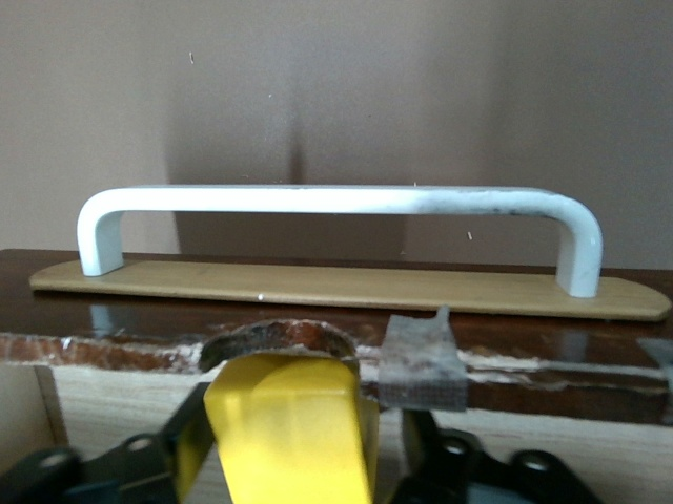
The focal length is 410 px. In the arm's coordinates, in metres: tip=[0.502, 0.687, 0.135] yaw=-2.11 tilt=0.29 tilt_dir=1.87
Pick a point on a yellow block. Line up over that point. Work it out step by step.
Yellow block: pixel (289, 431)
Where the gripper would land: (312, 401)
Error right in the image ≈ 0.001 m
Error up in the image ≈ 0.017 m (as if seen from straight overhead; perspective puts the point's pixel below the landing spot)
Image right, in the arm's axes = (cos(yaw), sin(yaw)) = (cos(-2.11), sin(-2.11)) = (-0.513, -0.858)
Image up, in the arm's axes = (-sin(yaw), cos(yaw)) = (0.858, -0.513)
Move = error right × image right + error up × image up = 0.001 × (-0.513, -0.858) + 0.017 × (0.858, -0.513) = (0.014, -0.010) m
New position = tip + move = (0.502, 0.687) + (0.014, -0.010) = (0.516, 0.677) m
Length of the move = √(0.014² + (-0.010)²) = 0.017 m
Lined up already (within 0.02 m)? 0.017 < 0.02, so yes
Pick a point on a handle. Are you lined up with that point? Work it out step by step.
Handle: pixel (337, 201)
Where the gripper would land: (312, 401)
Error right in the image ≈ 0.013 m
Error up in the image ≈ 0.086 m
Image right, in the arm's axes = (cos(yaw), sin(yaw)) = (cos(-2.11), sin(-2.11)) = (-0.513, -0.858)
Image up, in the arm's axes = (-sin(yaw), cos(yaw)) = (0.858, -0.513)
Move = error right × image right + error up × image up = 0.013 × (-0.513, -0.858) + 0.086 × (0.858, -0.513) = (0.067, -0.055) m
New position = tip + move = (0.502, 0.687) + (0.067, -0.055) = (0.569, 0.632) m
Length of the move = √(0.067² + (-0.055)²) = 0.087 m
Lined up (within 0.02 m)? 0.087 ≥ 0.02, so no
